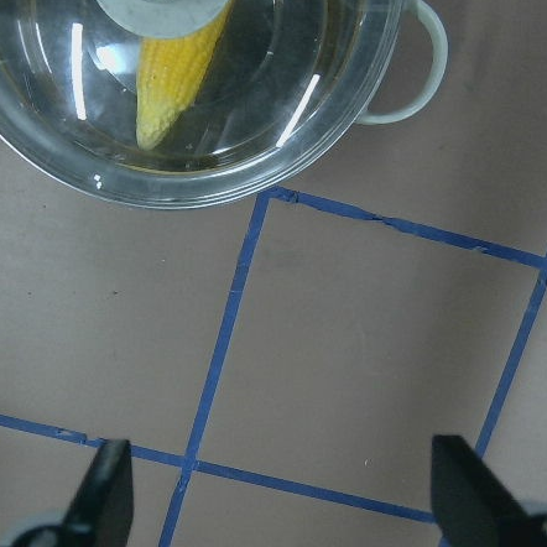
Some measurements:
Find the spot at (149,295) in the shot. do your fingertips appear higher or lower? Lower.
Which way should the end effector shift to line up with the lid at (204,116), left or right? Left.
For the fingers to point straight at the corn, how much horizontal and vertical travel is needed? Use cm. Left: 5.0 cm, then up: 14.5 cm.
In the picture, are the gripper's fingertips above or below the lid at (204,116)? Below.
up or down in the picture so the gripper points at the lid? Up.
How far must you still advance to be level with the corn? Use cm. 19.3 cm.
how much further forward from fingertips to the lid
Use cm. 25.0 cm.
